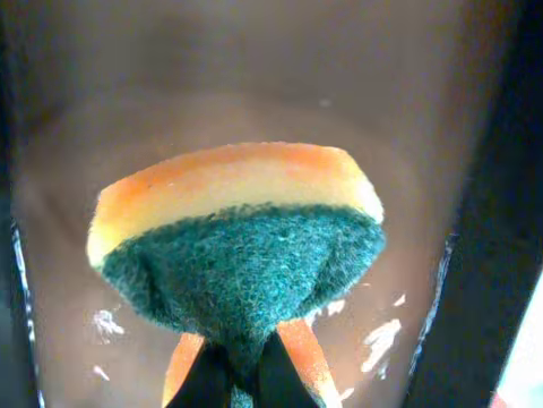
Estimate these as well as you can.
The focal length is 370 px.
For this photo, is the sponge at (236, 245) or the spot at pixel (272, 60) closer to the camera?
the sponge at (236, 245)

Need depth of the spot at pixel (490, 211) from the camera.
14.1 cm

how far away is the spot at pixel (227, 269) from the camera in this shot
6.7 cm

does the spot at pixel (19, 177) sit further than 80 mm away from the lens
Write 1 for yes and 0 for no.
1

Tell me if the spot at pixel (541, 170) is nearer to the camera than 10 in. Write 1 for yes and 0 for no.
1

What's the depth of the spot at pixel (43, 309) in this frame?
13.6 cm

